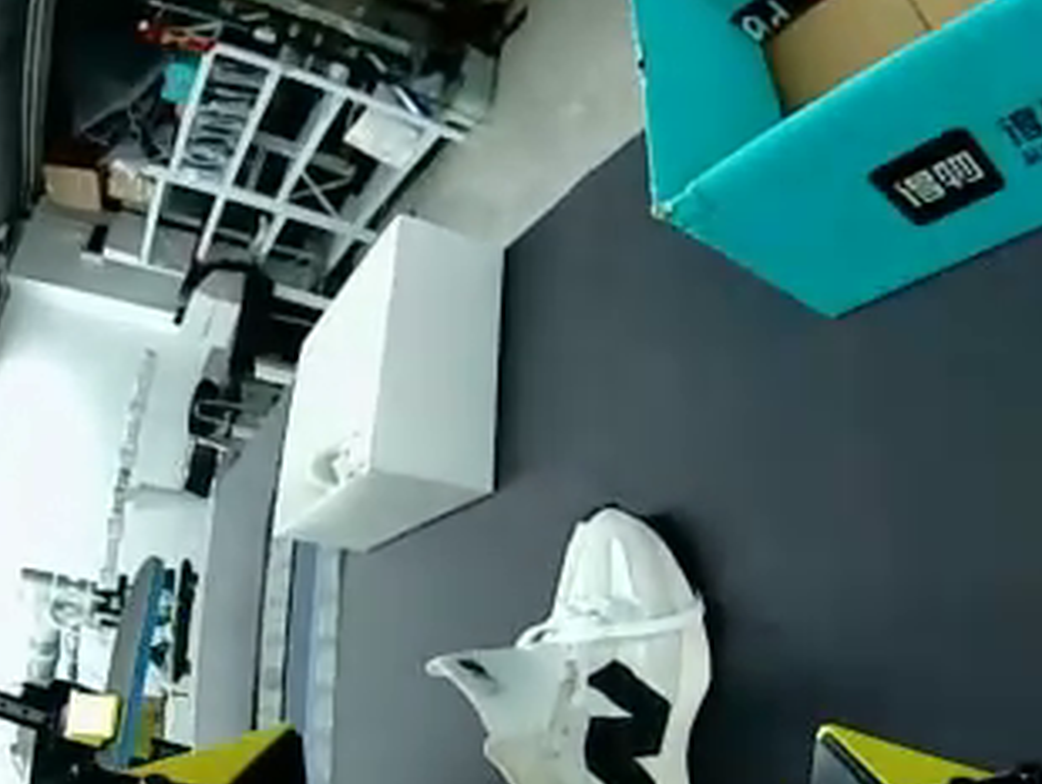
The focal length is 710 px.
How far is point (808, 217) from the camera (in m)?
0.326
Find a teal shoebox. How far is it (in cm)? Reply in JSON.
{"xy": [872, 166], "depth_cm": 28.4}
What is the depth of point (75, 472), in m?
3.640
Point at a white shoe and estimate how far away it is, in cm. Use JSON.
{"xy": [589, 704], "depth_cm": 42.4}
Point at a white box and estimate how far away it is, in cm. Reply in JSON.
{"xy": [388, 452], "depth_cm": 66.3}
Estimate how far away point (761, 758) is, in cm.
40.2
